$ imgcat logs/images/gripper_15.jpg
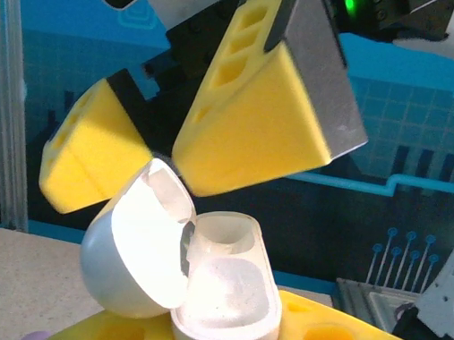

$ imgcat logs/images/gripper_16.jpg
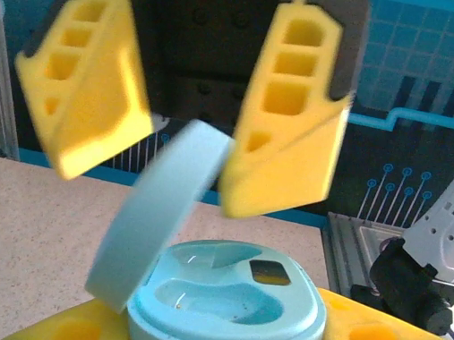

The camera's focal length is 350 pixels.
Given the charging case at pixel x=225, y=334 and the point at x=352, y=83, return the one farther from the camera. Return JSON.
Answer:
{"result": "point at x=352, y=83"}
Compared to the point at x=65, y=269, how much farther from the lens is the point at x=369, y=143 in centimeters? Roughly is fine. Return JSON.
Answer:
{"result_cm": 18}
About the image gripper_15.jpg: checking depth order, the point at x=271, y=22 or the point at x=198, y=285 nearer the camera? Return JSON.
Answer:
{"result": "point at x=198, y=285"}
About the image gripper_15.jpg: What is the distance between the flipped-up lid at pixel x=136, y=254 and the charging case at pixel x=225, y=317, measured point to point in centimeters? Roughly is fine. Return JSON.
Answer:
{"result_cm": 2}
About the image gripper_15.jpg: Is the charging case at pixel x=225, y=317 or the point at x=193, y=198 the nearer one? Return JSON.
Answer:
{"result": "charging case at pixel x=225, y=317"}
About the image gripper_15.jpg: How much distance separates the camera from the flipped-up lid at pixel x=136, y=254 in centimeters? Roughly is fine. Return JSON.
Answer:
{"result_cm": 6}
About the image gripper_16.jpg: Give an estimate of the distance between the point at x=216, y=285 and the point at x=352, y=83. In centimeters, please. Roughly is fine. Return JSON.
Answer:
{"result_cm": 6}
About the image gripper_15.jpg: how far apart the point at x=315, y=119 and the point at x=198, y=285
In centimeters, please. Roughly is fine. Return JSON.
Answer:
{"result_cm": 5}
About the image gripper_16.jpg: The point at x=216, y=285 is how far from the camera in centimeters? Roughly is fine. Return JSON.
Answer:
{"result_cm": 7}
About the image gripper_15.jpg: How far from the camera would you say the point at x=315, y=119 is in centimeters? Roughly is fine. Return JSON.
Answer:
{"result_cm": 9}
